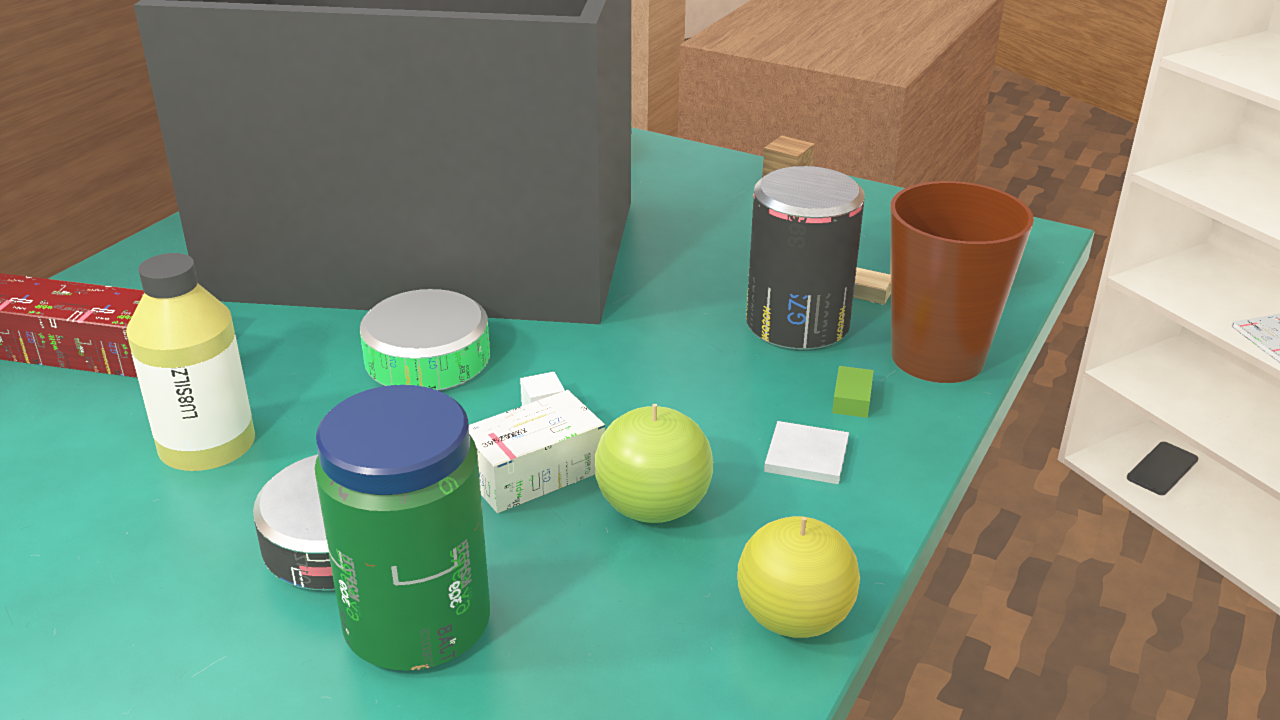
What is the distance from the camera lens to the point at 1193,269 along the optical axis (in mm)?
2036

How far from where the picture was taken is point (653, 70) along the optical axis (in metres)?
2.89

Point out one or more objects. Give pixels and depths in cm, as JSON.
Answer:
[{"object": "cup", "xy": [951, 275], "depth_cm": 78.0}, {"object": "jar", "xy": [404, 525], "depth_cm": 56.2}]

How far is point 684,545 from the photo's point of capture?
698 mm

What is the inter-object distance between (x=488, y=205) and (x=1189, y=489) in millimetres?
1693

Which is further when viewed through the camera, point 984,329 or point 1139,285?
point 1139,285

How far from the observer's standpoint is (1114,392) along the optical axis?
81.43 inches

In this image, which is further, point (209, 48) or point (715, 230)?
point (715, 230)

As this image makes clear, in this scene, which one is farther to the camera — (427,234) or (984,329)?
(427,234)

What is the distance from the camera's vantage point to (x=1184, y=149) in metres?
1.95

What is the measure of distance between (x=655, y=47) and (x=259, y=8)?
2150 mm

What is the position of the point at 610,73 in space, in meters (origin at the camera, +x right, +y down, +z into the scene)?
(-0.020, -0.199, 0.863)

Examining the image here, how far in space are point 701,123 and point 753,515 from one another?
6.323ft

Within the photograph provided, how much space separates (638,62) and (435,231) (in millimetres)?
2095

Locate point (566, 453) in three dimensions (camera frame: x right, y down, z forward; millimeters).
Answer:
(-43, 55, 728)

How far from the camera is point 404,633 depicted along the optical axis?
598mm

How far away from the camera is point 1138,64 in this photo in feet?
11.38

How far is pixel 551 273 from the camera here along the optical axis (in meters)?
0.88
